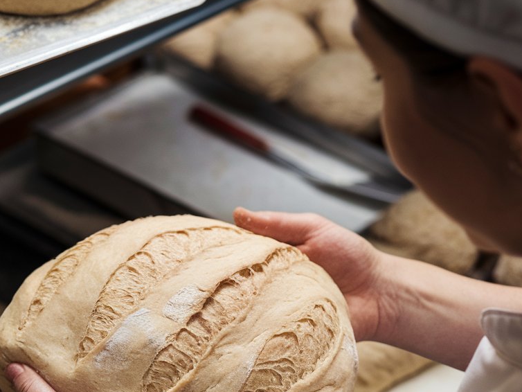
Question: The point at x=32, y=82 further away than the metal baking tray near x=182, y=157? Reply YES or NO.
Answer: NO

Question: What is the true 3D distance from the raw dough round near x=189, y=349 to the bread knife near x=291, y=159?
Answer: 0.54m

Question: Quick sanity check: the bread knife near x=291, y=159 more than 0.6m out from the camera? Reply YES or NO.
Answer: YES

Question: Tell me the distance from the viewpoint to the raw dough round near x=189, y=349.
Answer: 0.95m

Question: Please estimate how far the point at x=32, y=82 lies from the metal baking tray near x=182, y=157.
Answer: 0.40m

Question: Less than 0.7m between the lens and the point at x=7, y=360? Reply YES or NO.
Answer: NO

Question: The point at x=383, y=171 — depth?
Answer: 1.45m

